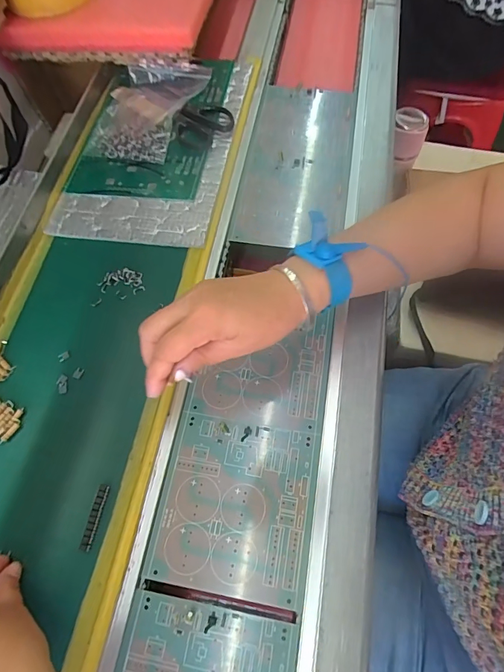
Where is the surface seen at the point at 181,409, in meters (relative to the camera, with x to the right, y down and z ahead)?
(-0.062, 0.065, 0.355)

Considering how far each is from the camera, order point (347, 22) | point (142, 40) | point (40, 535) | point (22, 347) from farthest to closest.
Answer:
point (347, 22), point (142, 40), point (22, 347), point (40, 535)

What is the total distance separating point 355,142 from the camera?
48.5 centimetres

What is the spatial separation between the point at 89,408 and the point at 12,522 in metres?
0.102

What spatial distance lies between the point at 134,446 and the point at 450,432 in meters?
0.308

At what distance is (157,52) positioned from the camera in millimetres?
491

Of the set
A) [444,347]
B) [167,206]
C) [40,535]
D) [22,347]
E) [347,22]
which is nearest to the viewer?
[40,535]

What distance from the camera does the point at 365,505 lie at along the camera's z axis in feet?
1.019

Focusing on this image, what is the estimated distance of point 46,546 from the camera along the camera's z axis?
1.007 ft

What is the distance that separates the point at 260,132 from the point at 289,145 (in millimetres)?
49

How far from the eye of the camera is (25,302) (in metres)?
0.407

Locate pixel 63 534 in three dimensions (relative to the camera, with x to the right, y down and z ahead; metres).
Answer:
(-0.148, 0.155, 0.312)

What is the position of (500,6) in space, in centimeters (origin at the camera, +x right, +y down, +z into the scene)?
(49.4, -65.5, 79.6)

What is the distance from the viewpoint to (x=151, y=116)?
1.603 feet

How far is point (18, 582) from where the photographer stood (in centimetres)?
28.5

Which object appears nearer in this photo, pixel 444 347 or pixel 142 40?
pixel 142 40

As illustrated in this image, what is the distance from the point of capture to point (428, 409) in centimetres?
47.6

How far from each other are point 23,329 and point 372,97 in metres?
0.496

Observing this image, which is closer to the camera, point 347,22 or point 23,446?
point 23,446

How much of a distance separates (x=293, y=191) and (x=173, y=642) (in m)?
0.435

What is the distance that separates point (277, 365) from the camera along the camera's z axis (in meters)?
0.372

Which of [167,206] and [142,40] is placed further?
[142,40]

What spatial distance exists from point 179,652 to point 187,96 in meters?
0.563
